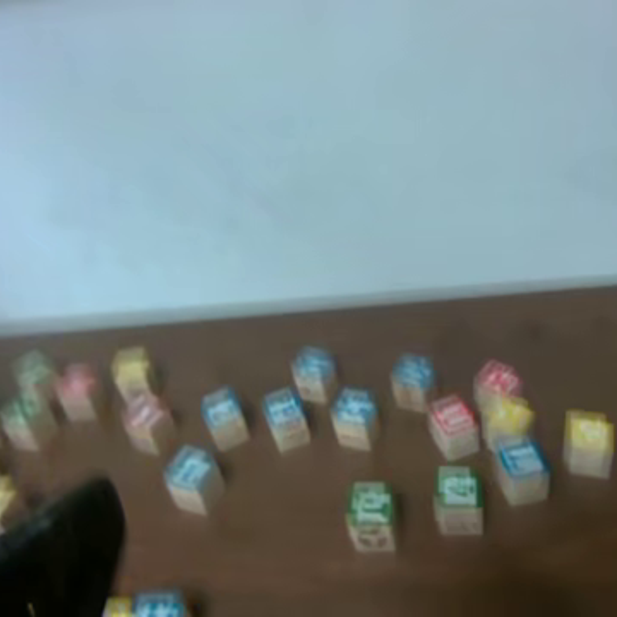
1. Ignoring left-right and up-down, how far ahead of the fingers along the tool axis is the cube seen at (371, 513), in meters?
0.222
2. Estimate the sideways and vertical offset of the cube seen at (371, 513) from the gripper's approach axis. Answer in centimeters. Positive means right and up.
[-1.3, -22.3]
